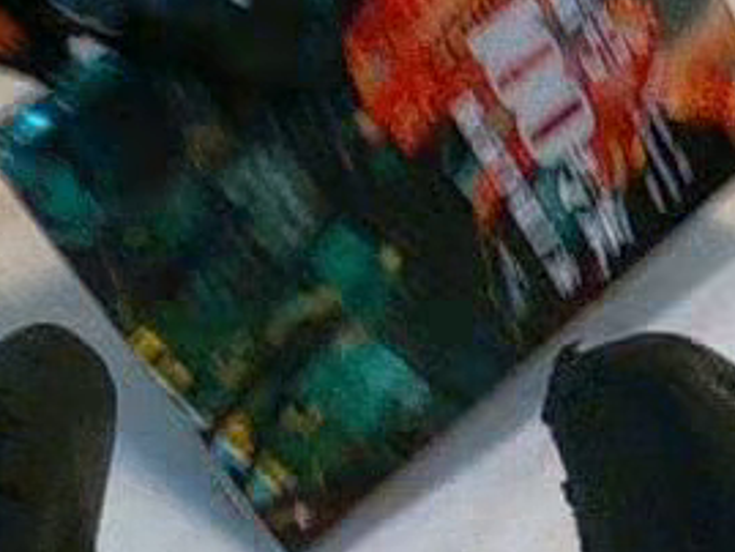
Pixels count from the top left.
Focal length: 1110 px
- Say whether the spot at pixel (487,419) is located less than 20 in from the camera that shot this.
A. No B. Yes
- B.
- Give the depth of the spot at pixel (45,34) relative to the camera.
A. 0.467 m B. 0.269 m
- B.
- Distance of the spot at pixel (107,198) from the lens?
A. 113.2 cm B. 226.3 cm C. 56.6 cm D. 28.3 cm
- D.
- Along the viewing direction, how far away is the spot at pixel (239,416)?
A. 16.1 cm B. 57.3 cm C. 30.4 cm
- C.
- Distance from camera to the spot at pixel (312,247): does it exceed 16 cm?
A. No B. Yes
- B.
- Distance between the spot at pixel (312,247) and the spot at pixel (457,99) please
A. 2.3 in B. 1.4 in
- A.
